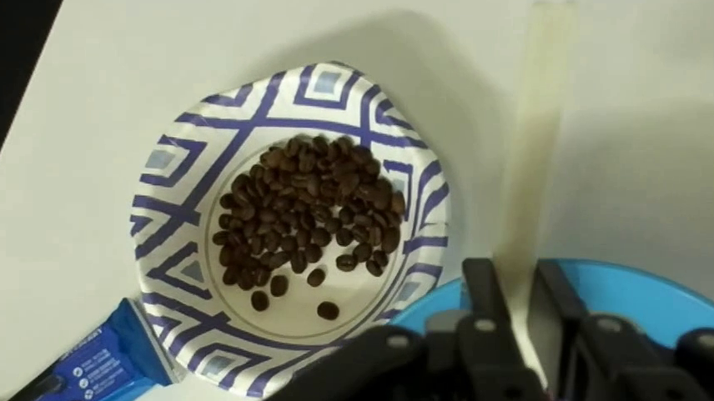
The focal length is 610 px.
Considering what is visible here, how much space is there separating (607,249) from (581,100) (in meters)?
0.071

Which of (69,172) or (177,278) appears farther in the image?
(69,172)

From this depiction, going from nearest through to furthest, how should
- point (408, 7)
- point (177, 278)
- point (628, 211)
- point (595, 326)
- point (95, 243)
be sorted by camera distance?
point (595, 326) → point (628, 211) → point (177, 278) → point (408, 7) → point (95, 243)

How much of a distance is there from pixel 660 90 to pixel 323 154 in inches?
6.21

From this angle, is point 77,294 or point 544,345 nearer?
point 544,345

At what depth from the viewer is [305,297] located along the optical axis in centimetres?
29.3

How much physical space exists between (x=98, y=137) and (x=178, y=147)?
84 millimetres

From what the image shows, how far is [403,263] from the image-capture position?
0.899ft

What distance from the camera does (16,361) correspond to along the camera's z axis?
13.18 inches

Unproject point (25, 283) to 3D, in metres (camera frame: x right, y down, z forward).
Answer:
(-0.180, 0.046, 0.345)

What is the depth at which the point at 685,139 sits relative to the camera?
0.262m

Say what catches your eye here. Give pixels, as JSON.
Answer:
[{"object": "plastic spoon", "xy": [535, 119]}]

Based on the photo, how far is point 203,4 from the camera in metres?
0.354

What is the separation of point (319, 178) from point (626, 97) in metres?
0.147

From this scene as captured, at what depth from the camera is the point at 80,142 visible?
1.168ft

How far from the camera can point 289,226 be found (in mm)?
301

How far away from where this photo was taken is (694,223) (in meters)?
0.253

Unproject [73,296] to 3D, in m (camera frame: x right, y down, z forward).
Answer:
(-0.150, 0.052, 0.334)
